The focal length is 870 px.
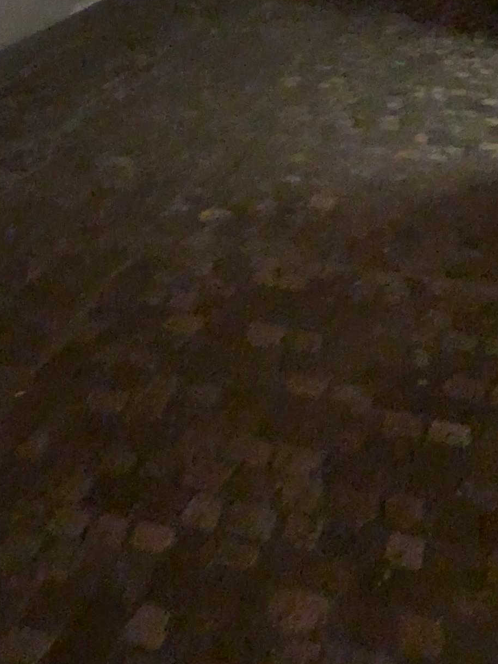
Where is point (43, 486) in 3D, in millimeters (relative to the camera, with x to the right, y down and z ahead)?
(-423, 316, 1778)

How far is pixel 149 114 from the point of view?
378 cm

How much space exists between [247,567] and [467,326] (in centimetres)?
108

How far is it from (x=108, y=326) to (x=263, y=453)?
652 millimetres

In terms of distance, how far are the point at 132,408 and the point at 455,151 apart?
84.0 inches

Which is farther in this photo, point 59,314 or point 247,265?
point 247,265

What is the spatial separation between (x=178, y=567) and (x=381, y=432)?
0.61 meters

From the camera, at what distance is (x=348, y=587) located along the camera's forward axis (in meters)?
1.58

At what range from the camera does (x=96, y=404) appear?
202 cm

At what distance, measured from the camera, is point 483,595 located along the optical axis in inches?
61.8

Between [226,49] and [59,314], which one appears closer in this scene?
[59,314]

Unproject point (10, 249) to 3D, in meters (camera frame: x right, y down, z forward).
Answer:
(-0.73, -0.25, 2.64)

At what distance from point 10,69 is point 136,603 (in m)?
3.36

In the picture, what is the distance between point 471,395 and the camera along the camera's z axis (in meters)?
2.10

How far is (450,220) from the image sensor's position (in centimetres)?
297

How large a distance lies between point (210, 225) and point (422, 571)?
5.08 feet

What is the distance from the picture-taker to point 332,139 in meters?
3.62

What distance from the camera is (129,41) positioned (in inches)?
187

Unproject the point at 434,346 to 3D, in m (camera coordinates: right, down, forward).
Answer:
(0.49, 0.04, 2.29)

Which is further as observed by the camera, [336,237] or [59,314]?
[336,237]

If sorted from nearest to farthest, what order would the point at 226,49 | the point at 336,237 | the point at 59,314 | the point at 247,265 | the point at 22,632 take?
the point at 22,632 < the point at 59,314 < the point at 247,265 < the point at 336,237 < the point at 226,49

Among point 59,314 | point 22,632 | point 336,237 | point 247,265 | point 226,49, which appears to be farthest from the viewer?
point 226,49

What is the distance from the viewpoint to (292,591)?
1.56 metres
